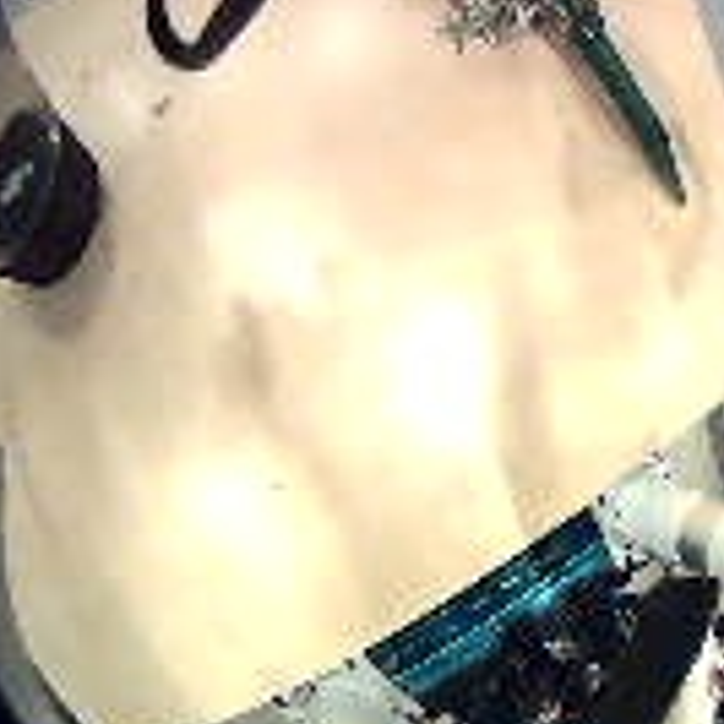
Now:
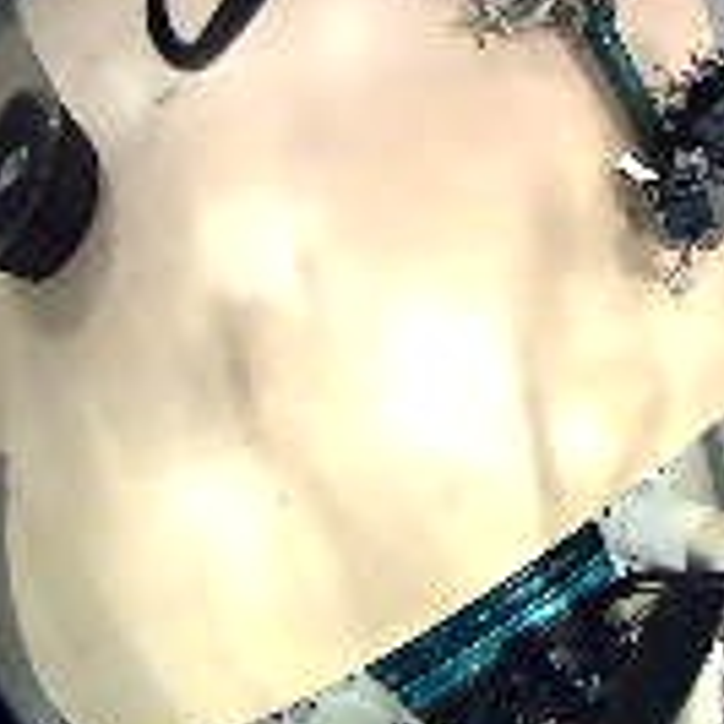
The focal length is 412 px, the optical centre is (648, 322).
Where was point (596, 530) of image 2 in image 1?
[591, 518]
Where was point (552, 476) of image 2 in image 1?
[552, 466]
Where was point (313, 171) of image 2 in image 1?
[310, 176]
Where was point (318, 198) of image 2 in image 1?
[316, 202]
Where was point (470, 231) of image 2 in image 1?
[464, 229]
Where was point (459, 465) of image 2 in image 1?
[457, 457]
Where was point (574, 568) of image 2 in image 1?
[571, 555]
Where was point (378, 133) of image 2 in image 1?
[372, 137]
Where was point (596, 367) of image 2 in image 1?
[591, 360]
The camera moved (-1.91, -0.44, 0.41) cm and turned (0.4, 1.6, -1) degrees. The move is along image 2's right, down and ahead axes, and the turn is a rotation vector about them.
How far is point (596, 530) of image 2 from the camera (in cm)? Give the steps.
In image 1: (591, 518)
Lens distortion: too large to triangulate
Depth by eye ~ 48.6 cm
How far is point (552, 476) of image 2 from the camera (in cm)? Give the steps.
In image 1: (552, 466)
Lens distortion: too large to triangulate
Depth by eye ~ 40.1 cm
